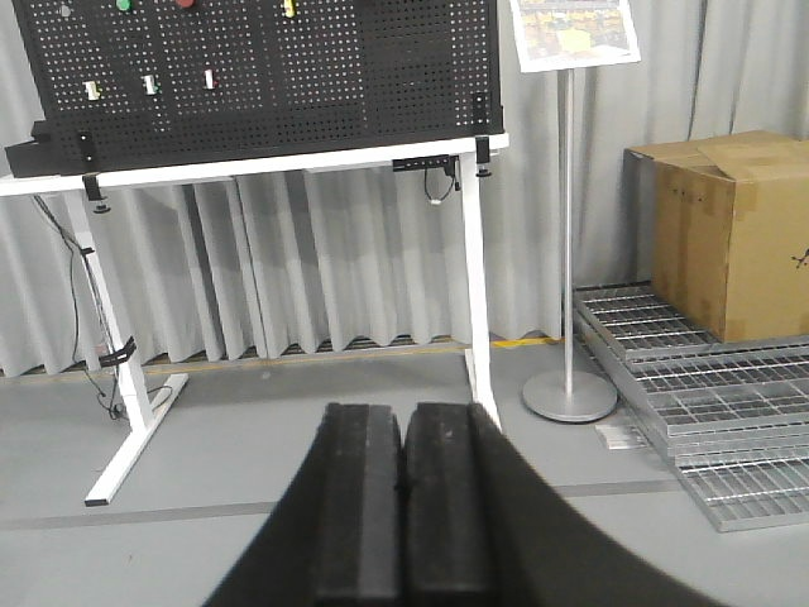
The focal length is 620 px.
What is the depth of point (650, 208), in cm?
225.0
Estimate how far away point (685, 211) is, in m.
1.793
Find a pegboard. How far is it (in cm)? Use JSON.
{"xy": [253, 63], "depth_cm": 133.1}
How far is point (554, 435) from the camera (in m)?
1.703
